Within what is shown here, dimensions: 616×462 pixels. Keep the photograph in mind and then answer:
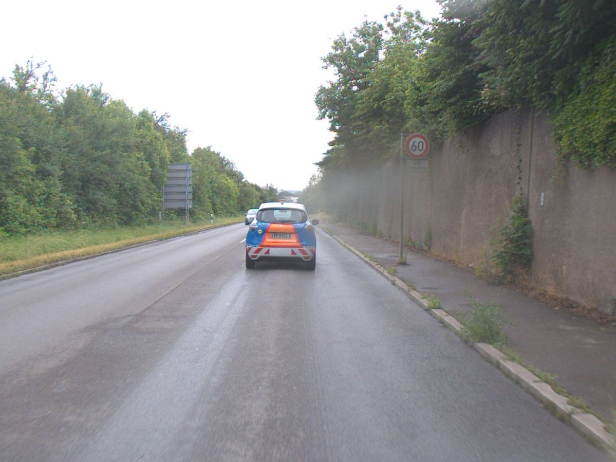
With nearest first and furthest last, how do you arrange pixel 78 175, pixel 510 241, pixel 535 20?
pixel 535 20 → pixel 510 241 → pixel 78 175

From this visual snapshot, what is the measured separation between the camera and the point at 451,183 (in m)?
22.1

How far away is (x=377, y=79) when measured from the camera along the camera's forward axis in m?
41.0

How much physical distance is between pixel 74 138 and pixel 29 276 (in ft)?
70.8

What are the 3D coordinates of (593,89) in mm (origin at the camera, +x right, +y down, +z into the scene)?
(4041, -1903, 11056)

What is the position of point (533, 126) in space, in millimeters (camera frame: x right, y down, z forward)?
(4204, -1864, 14596)

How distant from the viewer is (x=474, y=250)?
18.7 m

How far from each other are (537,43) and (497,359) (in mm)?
5798

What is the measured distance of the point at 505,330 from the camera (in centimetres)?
896

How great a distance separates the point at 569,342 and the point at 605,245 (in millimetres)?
3117

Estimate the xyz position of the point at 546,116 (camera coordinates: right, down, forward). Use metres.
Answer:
(4.26, -1.96, 14.01)

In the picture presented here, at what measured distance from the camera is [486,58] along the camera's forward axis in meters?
16.2

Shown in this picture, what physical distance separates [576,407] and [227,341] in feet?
13.8

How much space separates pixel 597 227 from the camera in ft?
37.3

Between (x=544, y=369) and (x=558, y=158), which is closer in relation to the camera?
(x=544, y=369)

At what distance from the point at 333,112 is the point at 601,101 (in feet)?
125

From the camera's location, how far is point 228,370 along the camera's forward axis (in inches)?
288

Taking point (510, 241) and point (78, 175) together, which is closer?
point (510, 241)

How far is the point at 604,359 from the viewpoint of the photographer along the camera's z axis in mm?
7559

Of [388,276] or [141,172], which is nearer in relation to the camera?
[388,276]

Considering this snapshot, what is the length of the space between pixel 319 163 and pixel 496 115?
5851 cm

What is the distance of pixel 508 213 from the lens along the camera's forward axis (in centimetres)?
1597

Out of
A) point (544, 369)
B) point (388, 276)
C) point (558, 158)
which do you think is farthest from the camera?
point (388, 276)
